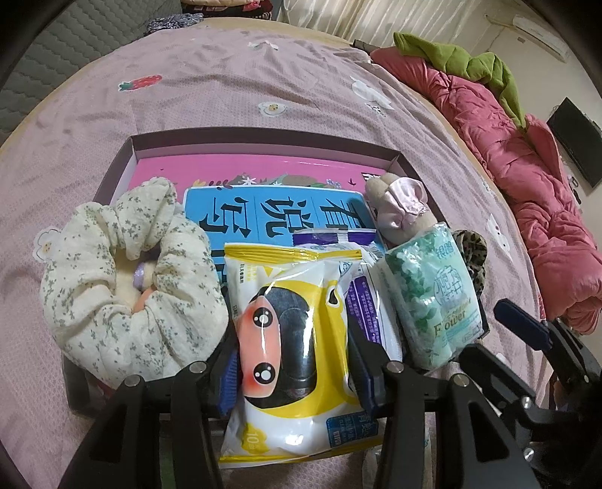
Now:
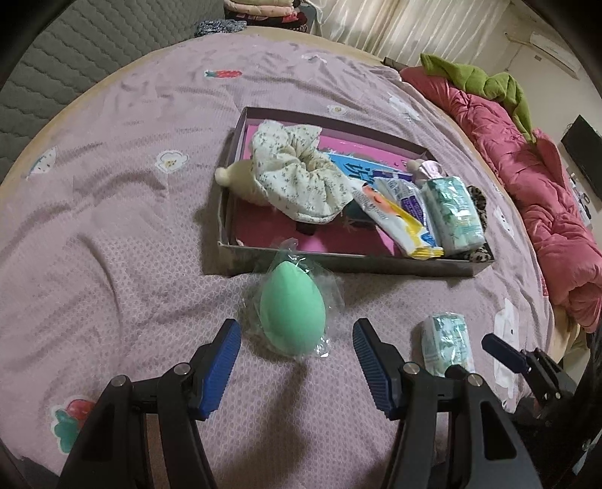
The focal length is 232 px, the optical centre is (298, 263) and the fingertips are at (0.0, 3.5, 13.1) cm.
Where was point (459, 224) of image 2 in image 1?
[442, 330]
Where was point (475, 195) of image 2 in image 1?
[469, 244]
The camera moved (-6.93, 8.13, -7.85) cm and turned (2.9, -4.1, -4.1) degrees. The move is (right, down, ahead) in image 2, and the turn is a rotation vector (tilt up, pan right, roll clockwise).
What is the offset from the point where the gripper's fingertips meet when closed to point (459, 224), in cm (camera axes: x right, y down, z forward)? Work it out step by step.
In image 1: (442, 330)
Lens distortion: too large to triangulate
Depth ≈ 18.0 cm
Right of the camera ≈ 15.4 cm
Down from the camera ≈ -3.7 cm
From the fingertips = (right, down, depth) − fingertips = (15.4, -3.7, 18.0) − (0.0, 3.5, 13.1) = (15.4, -7.2, 4.9) cm
Would closing now pinch that exact spot? no
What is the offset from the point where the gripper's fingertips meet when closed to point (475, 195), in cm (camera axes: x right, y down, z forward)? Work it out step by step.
In image 1: (469, 244)
Lens distortion: too large to triangulate
Depth ≈ 20.6 cm
Right of the camera ≈ 20.9 cm
Down from the camera ≈ -8.0 cm
From the fingertips = (right, down, depth) − fingertips = (20.9, -8.0, 20.6) − (0.0, 3.5, 13.1) = (20.9, -11.5, 7.5) cm
Would closing now pinch that exact spot? no
